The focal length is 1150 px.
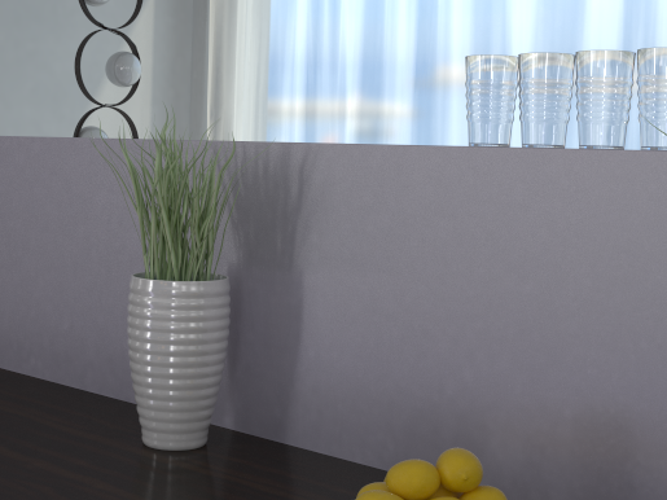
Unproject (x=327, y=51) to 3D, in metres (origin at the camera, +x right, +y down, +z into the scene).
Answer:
(-0.03, -0.96, 5.50)

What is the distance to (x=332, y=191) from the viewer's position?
5.38 feet

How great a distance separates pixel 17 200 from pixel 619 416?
4.09 feet

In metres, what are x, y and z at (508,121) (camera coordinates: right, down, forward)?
(0.23, -0.17, 1.50)

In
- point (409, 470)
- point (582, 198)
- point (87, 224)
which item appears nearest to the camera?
point (409, 470)

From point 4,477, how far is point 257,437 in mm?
408

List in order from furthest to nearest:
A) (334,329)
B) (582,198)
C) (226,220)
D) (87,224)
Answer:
(87,224) → (226,220) → (334,329) → (582,198)

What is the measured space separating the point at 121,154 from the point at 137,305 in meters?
0.41

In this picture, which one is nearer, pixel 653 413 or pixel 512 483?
pixel 653 413

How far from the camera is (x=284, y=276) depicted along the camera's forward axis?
1707 millimetres

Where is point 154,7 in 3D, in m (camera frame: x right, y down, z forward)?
(-0.95, -1.29, 6.00)

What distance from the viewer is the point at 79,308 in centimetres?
203

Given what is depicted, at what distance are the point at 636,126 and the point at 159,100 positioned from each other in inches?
105

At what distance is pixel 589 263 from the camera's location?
4.54 feet

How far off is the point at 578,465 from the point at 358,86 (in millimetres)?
4056

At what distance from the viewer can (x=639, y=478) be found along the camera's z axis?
1.36m

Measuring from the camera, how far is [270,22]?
18.8ft

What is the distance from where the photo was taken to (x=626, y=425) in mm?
1363

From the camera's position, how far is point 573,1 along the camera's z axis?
4661mm

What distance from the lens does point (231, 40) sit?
5924mm

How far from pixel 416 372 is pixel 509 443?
162 mm

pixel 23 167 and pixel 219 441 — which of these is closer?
pixel 219 441

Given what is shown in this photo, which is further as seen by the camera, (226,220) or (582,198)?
(226,220)
